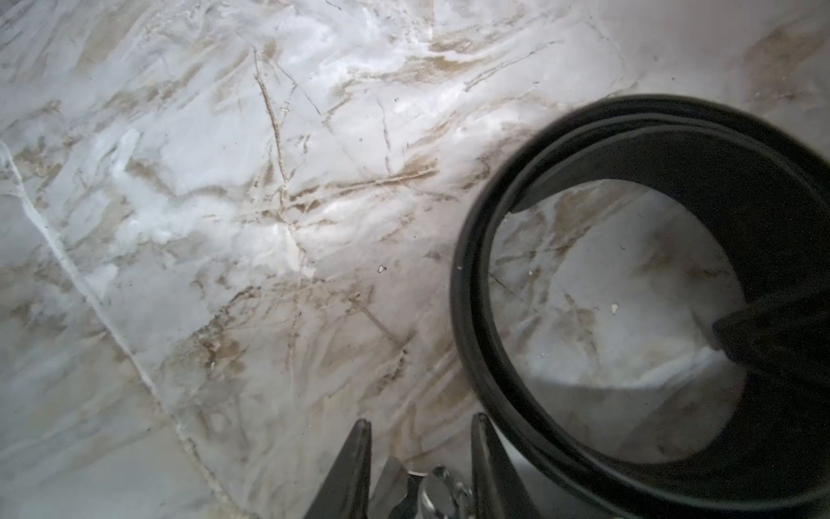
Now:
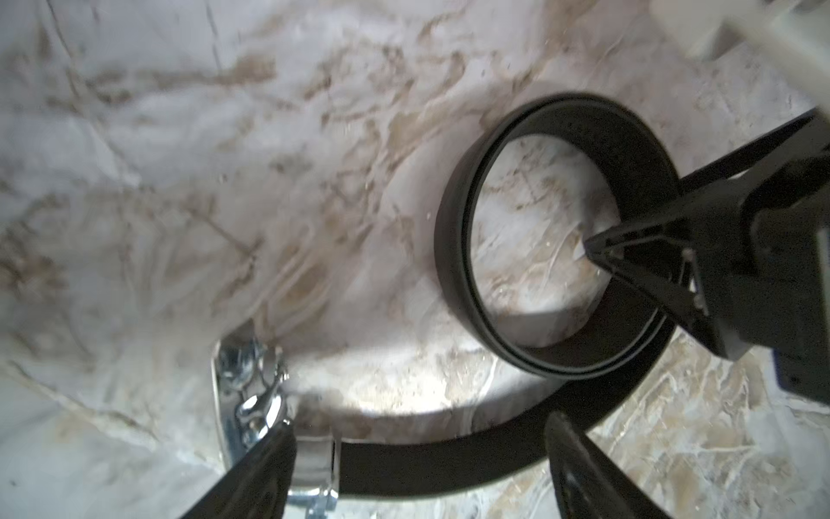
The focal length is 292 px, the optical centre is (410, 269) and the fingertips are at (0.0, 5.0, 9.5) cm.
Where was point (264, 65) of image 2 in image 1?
[427, 165]
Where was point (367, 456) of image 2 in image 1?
out of view
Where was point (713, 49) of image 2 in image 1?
out of view
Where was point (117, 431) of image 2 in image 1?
out of view
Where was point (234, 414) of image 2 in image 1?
out of view
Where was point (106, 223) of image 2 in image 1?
[283, 311]
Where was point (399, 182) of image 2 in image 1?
[570, 267]
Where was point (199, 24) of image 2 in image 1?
[376, 142]
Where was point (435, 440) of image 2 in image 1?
out of view
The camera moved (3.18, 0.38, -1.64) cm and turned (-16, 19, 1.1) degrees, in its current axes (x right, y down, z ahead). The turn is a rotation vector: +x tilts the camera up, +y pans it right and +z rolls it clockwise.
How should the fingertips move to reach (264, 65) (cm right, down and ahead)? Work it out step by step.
Match in image 1: (427, 165)
Lens distortion: small
Corrected for the turn = (427, 165) rotated by (16, -19, -1.1) degrees = (319, 53)
Shift in x = 319 - 264 = 55 px
Pixels from centre = 319 - 410 = -91 px
Depth = (focal length × move right - pixels from centre × move ahead) / shift = (292 × 3.18 - (-91) × (-1.64)) / 55 = (928.56 - 149.24) / 55 = 779.32 / 55 = 14.2 cm
Right of the camera ≈ -7.1 cm
Down from the camera ≈ -9.3 cm
From the fingertips = (right, down, depth) - fingertips = (-7.1, -9.3, 14.2) - (0.0, 5.0, 9.5) = (-7.1, -14.3, 4.7) cm
Between the fingers? no
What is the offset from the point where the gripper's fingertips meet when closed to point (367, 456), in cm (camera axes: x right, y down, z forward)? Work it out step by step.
Match in image 1: out of view, so can't triangulate
Depth ≈ 14.9 cm
Right of the camera ≈ -2.2 cm
Down from the camera ≈ 8.9 cm
From the fingertips = (right, down, depth) - fingertips = (-2.2, 8.9, 14.9) - (0.0, 5.0, 9.5) = (-2.2, 3.9, 5.4) cm
Between the fingers? no
